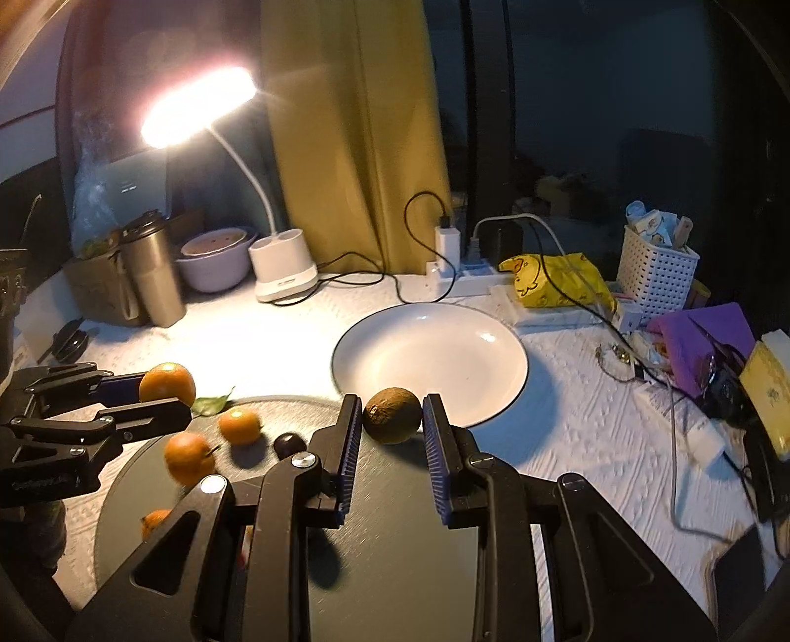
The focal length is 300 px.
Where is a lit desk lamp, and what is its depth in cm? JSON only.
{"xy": [284, 266], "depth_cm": 45.0}
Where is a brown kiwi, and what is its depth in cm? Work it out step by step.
Position in the image: (392, 415)
Edges: (392, 387), (392, 444)
Size in the image = 444 - 387 = 57 px
Real size ≈ 2.3 cm
Depth = focal length × real size / size in the image = 300 × 2.3 / 57 = 12.1 cm
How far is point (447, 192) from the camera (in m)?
0.39
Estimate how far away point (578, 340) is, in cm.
30.9
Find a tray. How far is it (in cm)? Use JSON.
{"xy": [395, 542], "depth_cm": 15.4}
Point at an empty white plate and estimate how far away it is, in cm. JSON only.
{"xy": [429, 361], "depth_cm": 29.7}
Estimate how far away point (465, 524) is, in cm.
6.4
